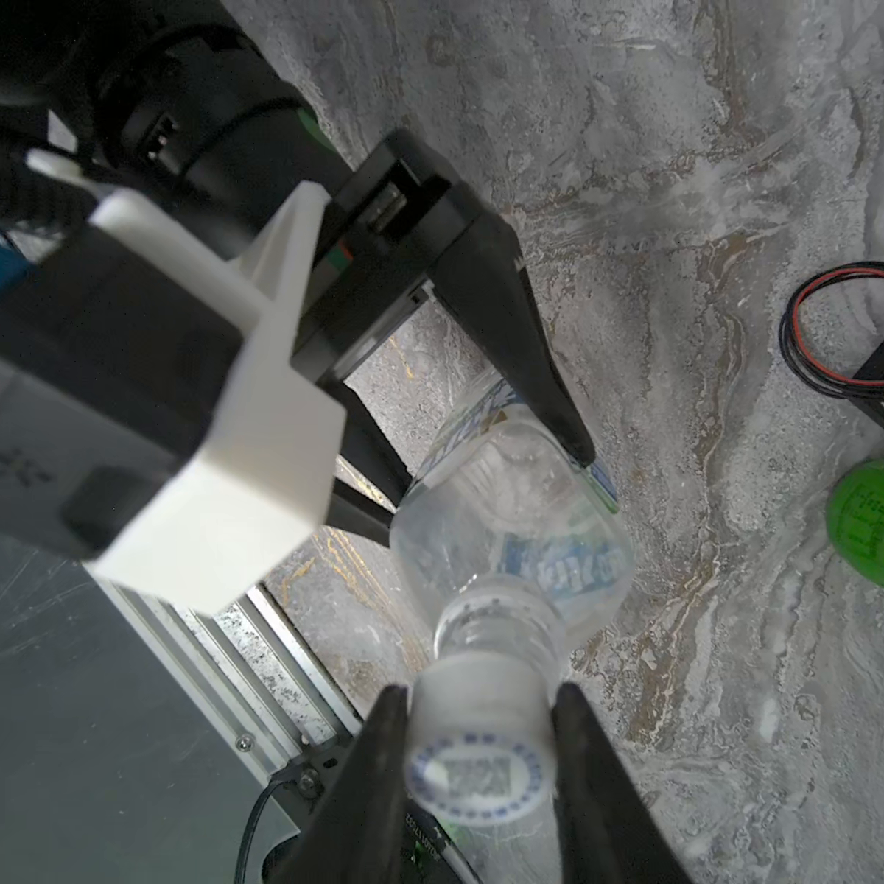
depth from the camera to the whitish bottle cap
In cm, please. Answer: 7.8
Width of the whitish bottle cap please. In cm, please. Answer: 2.4
